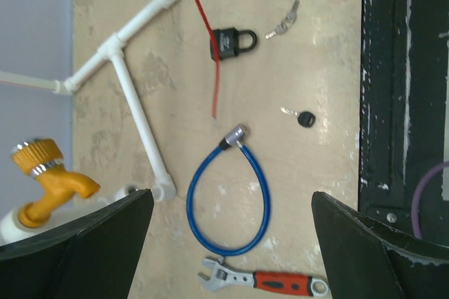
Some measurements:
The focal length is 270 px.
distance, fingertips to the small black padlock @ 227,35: 41.8 cm
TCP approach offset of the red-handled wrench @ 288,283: 5.6 cm
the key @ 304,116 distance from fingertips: 33.7 cm
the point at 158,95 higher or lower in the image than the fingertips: higher
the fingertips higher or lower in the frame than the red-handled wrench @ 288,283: higher
